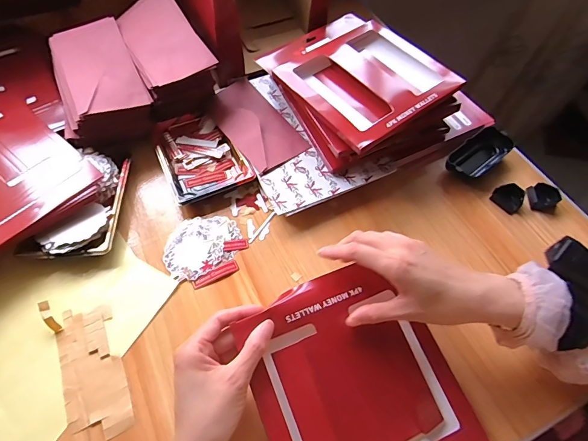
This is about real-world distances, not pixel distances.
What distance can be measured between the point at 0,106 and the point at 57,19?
0.721ft

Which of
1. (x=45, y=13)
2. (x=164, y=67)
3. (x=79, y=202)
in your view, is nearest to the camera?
(x=79, y=202)

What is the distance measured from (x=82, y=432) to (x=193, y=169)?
1.108 ft

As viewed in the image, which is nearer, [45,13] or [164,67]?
[164,67]

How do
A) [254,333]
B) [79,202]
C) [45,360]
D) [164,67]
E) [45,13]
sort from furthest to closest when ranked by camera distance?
[45,13], [164,67], [79,202], [45,360], [254,333]

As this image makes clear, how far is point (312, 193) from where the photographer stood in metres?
0.485

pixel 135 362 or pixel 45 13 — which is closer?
pixel 135 362

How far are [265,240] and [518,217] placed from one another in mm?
347

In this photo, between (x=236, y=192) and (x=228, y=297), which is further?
(x=236, y=192)

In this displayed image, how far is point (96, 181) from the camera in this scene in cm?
47.4

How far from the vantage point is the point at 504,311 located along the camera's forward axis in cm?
32.2

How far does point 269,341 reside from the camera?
340 millimetres

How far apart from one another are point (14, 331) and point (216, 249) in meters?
0.239

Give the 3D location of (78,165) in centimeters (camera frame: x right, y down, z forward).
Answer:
(-28.7, -7.4, 48.1)

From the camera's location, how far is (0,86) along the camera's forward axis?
564 mm

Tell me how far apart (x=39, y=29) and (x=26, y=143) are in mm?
266

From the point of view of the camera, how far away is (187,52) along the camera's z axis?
523mm

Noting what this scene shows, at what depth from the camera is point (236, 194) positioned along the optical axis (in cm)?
50.8

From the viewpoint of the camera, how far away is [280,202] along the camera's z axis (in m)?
0.474

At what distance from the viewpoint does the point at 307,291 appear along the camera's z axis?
370mm

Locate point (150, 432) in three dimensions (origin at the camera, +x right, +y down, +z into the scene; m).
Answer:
(-0.142, 0.210, 0.358)

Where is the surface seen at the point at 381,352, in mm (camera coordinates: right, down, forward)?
(89, 136, 372)

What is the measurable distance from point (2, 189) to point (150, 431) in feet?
1.134
